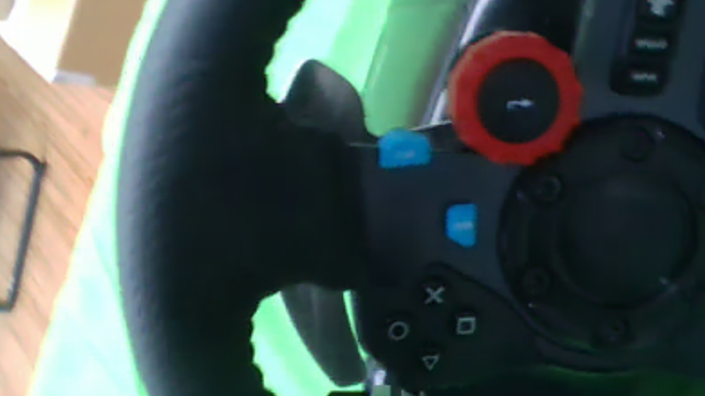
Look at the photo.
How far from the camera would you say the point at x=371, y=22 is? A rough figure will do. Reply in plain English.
Looking through the camera, the point at x=371, y=22 is about 50 centimeters away.

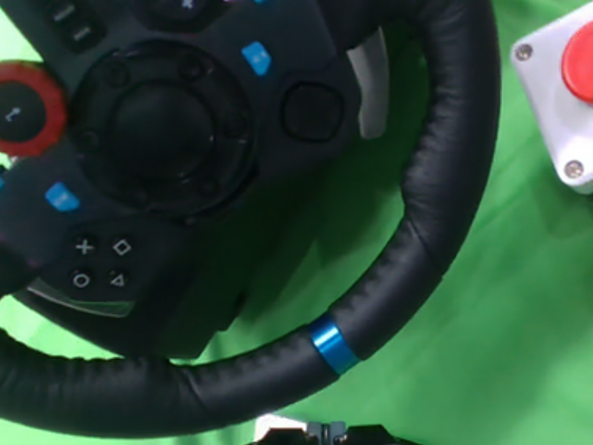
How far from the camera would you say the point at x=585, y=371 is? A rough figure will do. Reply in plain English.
Looking through the camera, the point at x=585, y=371 is about 35 centimeters away.

